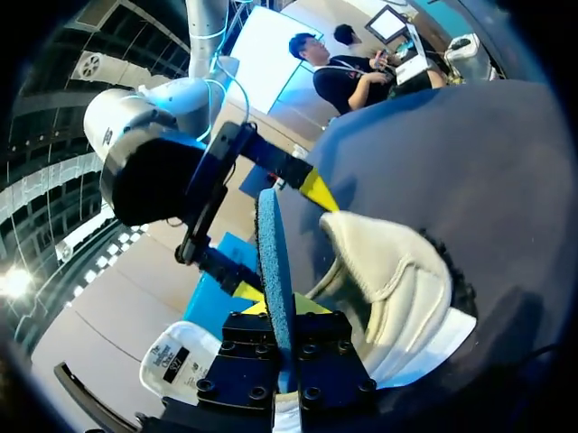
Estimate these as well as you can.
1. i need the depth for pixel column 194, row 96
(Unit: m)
It's about 0.217 m away.
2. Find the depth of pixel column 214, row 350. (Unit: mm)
I'd estimate 118 mm.
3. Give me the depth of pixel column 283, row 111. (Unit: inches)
The depth is 72.5 in.
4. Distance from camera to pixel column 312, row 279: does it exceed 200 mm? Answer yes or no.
yes
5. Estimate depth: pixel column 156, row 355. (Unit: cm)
About 9.0 cm from the camera.
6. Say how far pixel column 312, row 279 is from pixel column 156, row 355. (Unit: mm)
Approximately 248 mm.
